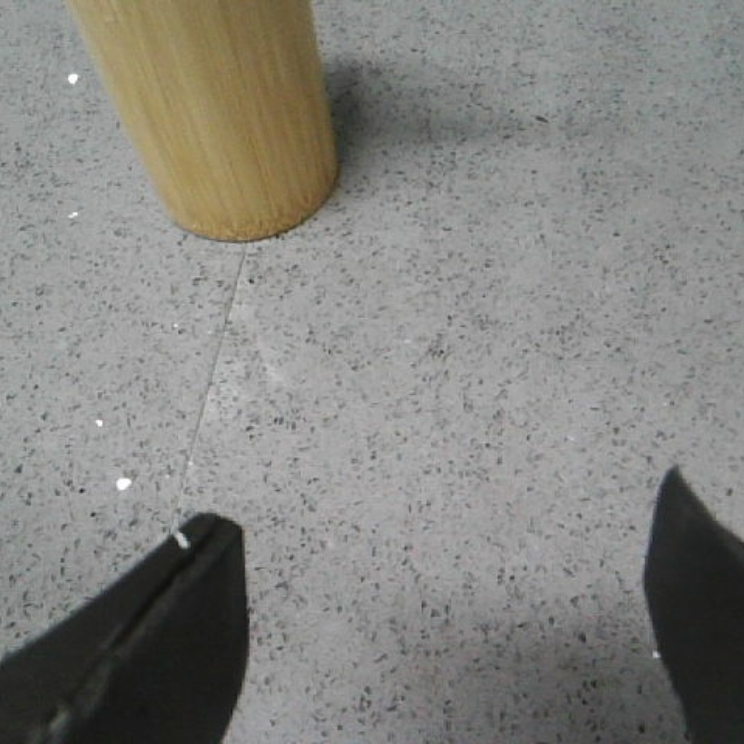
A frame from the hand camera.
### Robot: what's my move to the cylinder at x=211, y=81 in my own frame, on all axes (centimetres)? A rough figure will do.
8 centimeters to the left, 7 centimeters up, 17 centimeters forward

